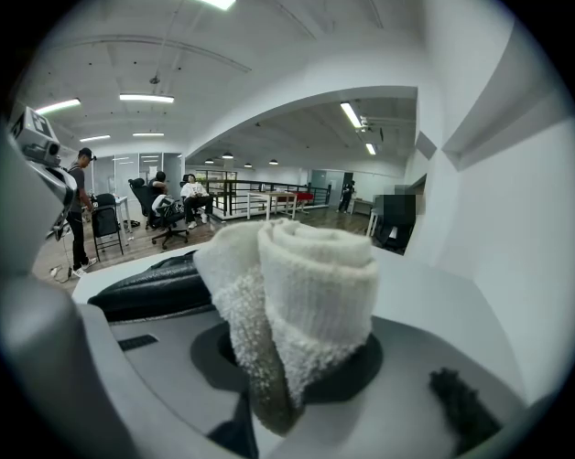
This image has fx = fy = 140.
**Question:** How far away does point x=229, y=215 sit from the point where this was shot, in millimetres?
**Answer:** 3489 millimetres

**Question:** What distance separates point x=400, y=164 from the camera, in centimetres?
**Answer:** 452.1 centimetres

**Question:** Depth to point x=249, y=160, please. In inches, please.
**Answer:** 219.4 inches

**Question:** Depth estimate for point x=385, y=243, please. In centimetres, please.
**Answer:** 171.4 centimetres

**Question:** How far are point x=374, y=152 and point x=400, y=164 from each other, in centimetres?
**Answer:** 126.3 centimetres

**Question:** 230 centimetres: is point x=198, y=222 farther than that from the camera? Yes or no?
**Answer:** yes

